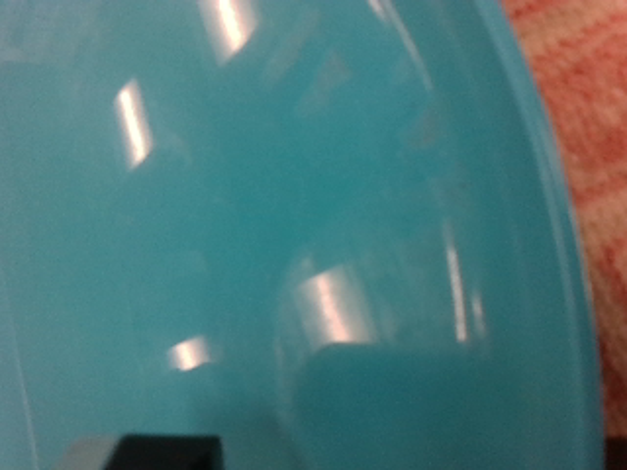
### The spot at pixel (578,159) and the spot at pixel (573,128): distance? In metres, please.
0.004m.

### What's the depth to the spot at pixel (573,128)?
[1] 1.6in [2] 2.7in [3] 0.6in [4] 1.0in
[2]

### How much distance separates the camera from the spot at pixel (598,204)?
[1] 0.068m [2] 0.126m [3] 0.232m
[1]

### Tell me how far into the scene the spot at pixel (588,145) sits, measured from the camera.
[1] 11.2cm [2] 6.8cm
[2]

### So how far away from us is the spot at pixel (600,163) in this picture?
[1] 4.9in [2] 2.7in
[2]

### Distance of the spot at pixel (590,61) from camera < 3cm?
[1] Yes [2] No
[2]

